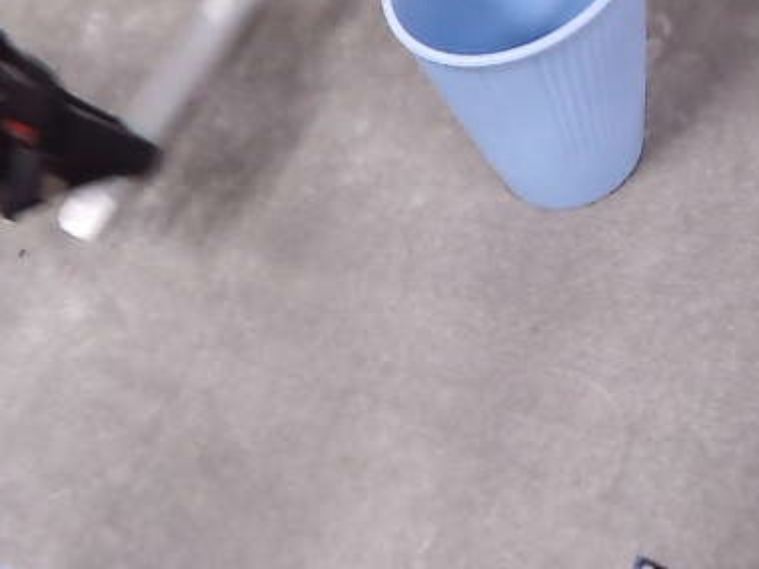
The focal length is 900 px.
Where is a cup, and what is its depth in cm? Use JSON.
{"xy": [524, 20], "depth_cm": 34.5}
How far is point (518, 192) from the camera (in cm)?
36.4
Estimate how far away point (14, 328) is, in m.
0.474
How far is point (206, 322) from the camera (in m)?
0.420
